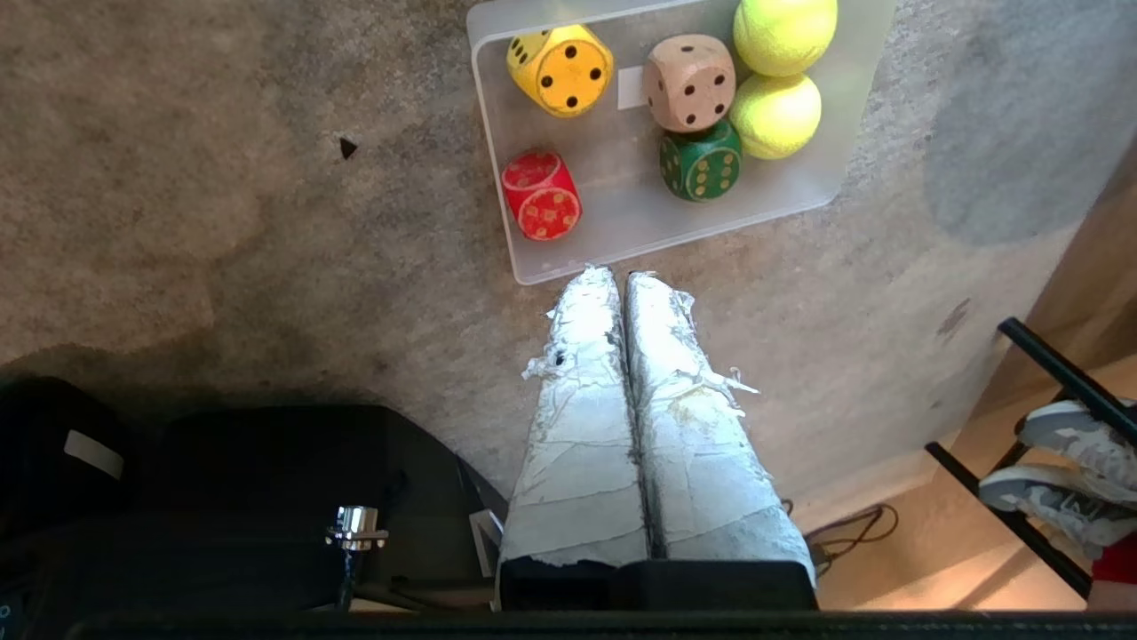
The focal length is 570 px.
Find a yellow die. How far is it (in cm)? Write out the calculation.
Position in the image: (561, 70)
Endpoints: (528, 96), (593, 32)
Apparent size = √((593 − 528)² + (96 − 32)²) = 91 px
True size ≈ 5.3 cm
Distance from the camera = focal length × true size / apparent size = 570 × 5.3 / 91 = 33.2 cm
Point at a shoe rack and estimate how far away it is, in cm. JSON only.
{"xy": [1069, 376], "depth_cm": 82.2}
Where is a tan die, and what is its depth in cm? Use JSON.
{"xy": [690, 84], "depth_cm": 37.5}
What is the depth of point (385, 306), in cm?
49.7
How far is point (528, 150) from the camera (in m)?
0.43
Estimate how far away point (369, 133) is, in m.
0.39
